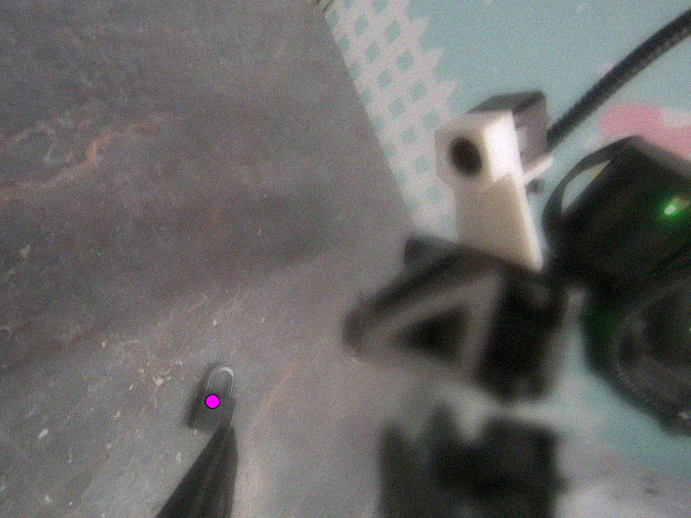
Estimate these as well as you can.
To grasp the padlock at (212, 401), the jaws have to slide left.
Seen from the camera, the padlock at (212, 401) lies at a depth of 260 millimetres.
